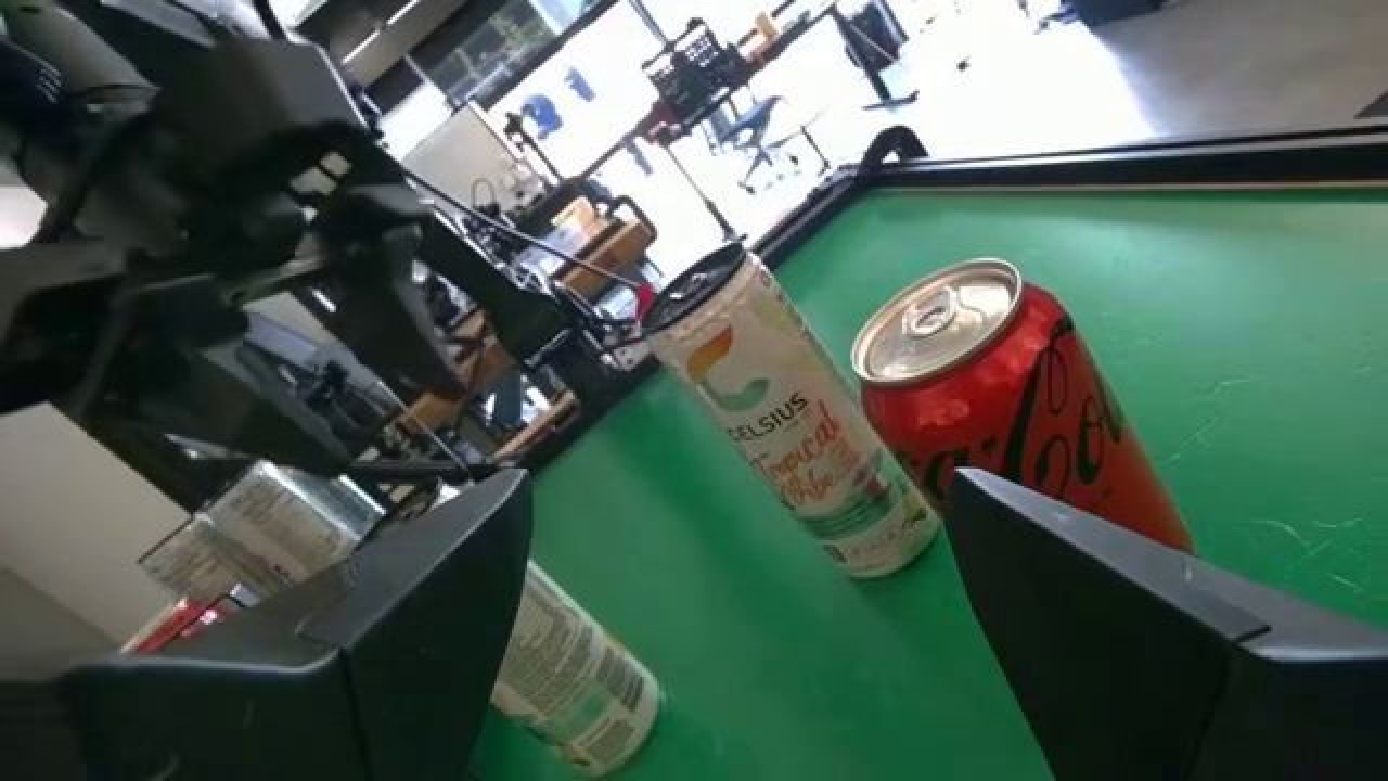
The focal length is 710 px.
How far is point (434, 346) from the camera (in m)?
0.31
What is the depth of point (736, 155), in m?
3.66
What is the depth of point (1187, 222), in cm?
38.3
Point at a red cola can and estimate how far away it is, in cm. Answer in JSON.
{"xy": [990, 400], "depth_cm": 18.9}
